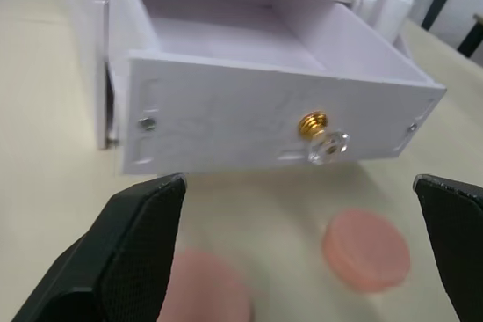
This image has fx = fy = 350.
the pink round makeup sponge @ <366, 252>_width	2.1 inches
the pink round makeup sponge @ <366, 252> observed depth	8.0 inches
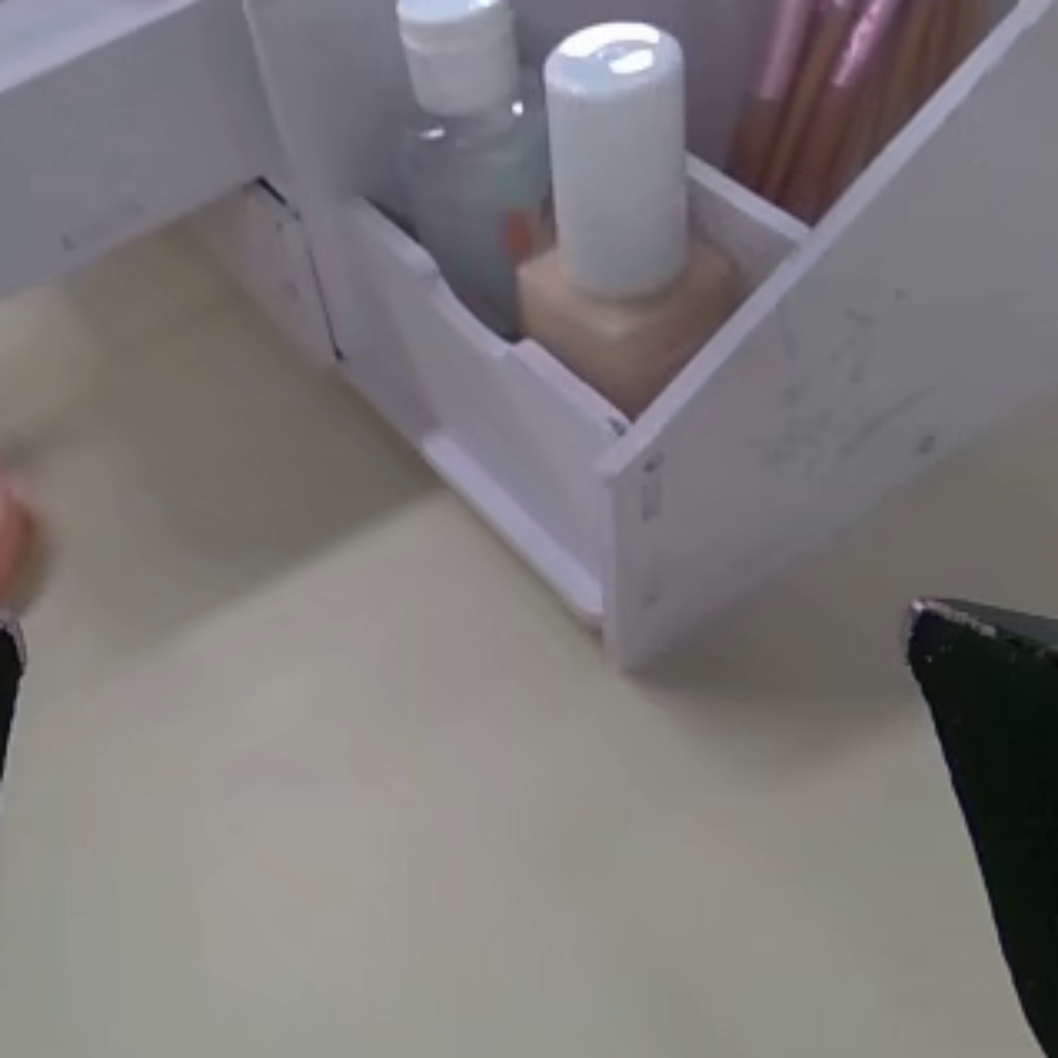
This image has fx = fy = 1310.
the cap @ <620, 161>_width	0.9 inches
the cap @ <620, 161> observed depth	9.0 inches
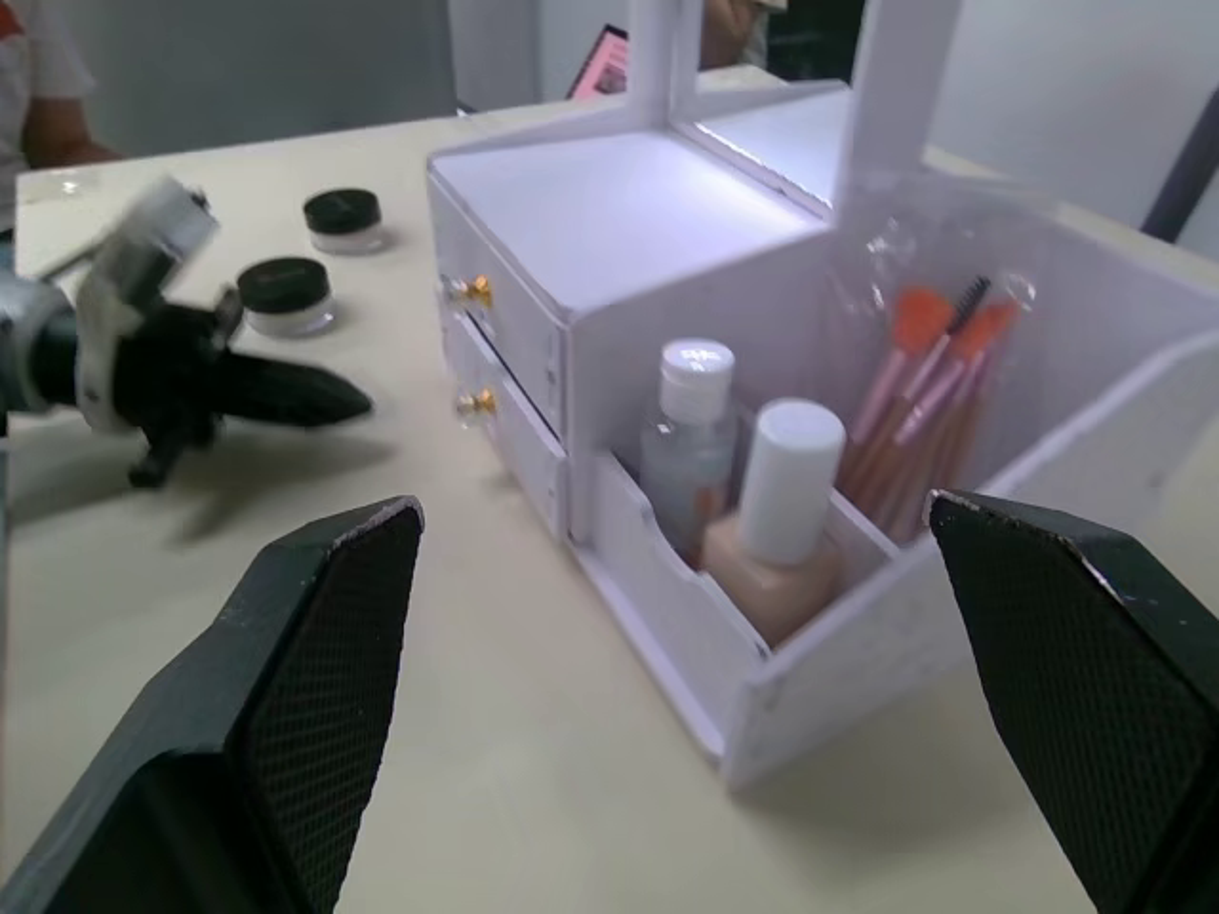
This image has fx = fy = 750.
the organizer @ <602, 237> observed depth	11.2 inches
